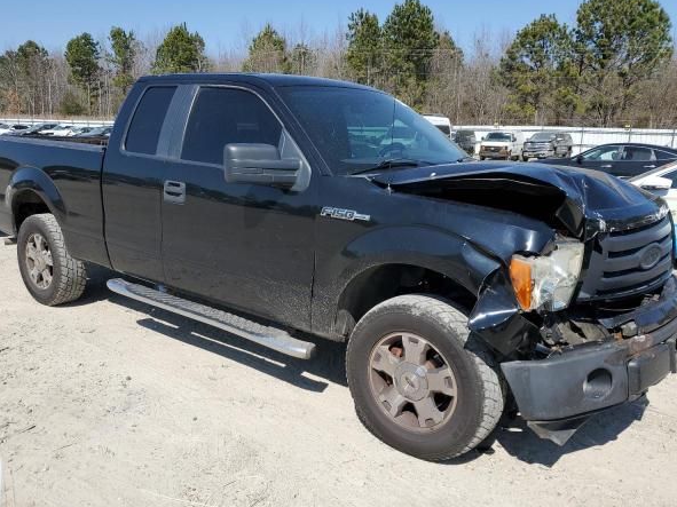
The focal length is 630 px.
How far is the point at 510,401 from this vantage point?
3227 mm

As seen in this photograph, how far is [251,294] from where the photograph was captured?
3.97 m

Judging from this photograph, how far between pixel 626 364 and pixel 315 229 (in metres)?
1.72

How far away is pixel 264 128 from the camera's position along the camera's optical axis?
12.9 feet

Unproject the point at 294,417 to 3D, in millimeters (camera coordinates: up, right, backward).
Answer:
(-997, -265, -3815)

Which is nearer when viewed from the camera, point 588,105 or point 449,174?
point 449,174

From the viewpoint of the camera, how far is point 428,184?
10.6 ft

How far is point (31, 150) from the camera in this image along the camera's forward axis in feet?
18.0

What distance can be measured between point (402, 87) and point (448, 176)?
5353 centimetres

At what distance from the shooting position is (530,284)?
110 inches

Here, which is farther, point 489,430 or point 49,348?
point 49,348

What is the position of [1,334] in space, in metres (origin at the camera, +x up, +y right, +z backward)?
(-0.66, -2.74, -5.06)

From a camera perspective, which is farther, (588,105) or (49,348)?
(588,105)

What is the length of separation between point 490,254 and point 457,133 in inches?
1378

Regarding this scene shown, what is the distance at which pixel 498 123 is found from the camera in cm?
5342

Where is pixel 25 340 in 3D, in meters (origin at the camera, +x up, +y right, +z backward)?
(-0.69, -2.48, -4.95)

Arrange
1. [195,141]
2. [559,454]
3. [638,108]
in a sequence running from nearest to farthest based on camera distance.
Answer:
[559,454] < [195,141] < [638,108]

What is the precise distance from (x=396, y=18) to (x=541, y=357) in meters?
55.3

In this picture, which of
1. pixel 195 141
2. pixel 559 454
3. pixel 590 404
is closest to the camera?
pixel 590 404

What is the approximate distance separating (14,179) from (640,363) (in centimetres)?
525

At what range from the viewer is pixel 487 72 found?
57384mm

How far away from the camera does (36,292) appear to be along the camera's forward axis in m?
5.82

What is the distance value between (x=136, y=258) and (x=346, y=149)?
1.91 m
